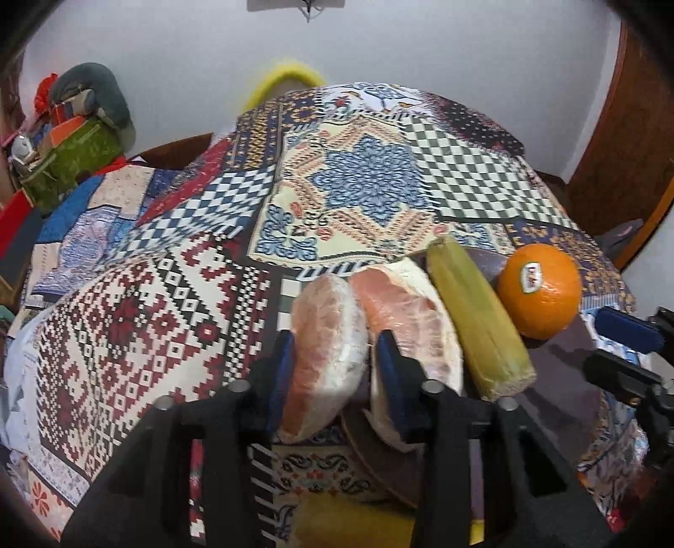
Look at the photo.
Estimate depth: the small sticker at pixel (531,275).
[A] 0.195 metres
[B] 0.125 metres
[B] 0.125 metres
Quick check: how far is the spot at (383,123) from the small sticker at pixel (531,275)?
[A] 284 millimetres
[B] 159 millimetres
[A] 284 millimetres
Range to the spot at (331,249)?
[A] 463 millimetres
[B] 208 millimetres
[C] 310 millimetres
[B] 208 millimetres
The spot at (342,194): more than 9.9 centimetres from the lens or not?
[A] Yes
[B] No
[A] Yes
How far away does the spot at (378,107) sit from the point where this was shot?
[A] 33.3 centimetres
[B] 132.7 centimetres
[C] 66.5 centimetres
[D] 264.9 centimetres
[A] 33.3 centimetres
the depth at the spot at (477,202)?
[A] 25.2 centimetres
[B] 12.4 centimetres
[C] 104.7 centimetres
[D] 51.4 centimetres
[A] 25.2 centimetres
